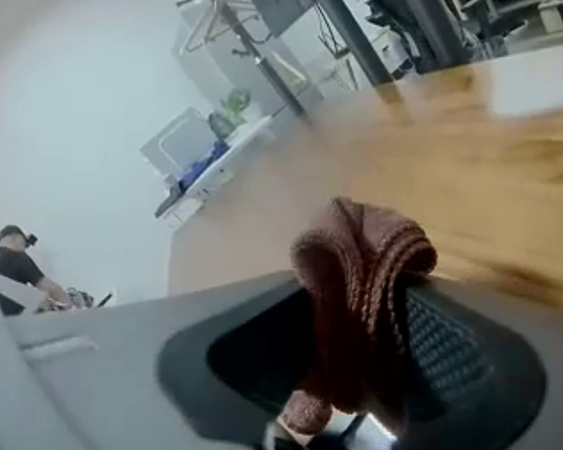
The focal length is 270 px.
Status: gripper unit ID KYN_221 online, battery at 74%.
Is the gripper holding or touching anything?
Yes, it appears to be gripping a reddish-brown cloth.
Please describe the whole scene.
A bunched reddish-brown cloth is in front of the camera, over a black container on a pale surface. Behind it is a wood-patterned surface, with a white wall and a shelf of assorted items further back. A person in a dark shirt and cap is at the left edge, and dark metal posts stand near the top.
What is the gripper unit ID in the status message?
KYN_221
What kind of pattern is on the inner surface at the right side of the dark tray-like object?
A textured, woven-looking pattern
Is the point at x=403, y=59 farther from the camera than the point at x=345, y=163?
yep
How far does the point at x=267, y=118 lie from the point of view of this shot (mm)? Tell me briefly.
Close to 1138 mm.
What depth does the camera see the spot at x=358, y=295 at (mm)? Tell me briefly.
Approximately 98 mm.
